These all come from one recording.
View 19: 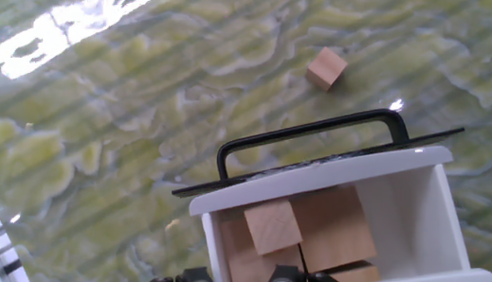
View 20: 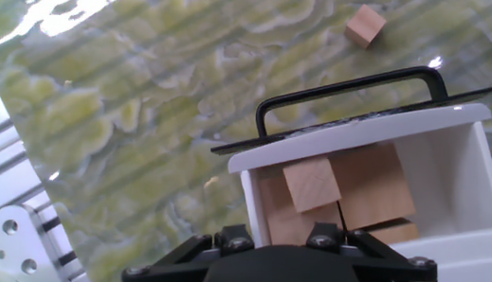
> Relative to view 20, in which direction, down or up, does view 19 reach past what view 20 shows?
up
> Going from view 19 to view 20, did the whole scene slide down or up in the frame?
up
